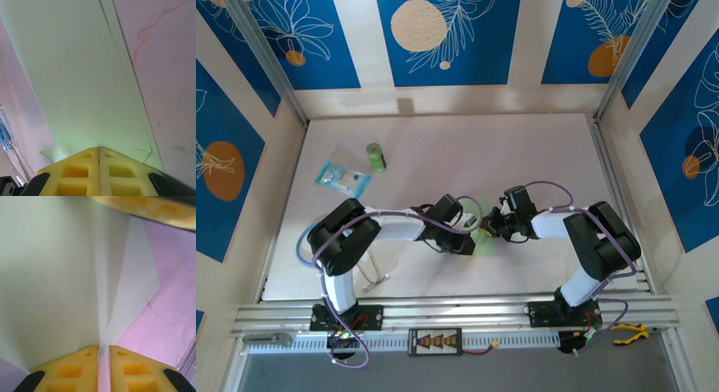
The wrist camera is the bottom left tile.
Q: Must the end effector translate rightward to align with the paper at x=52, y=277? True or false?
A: false
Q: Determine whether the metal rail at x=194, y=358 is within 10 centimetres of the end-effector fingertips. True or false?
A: false
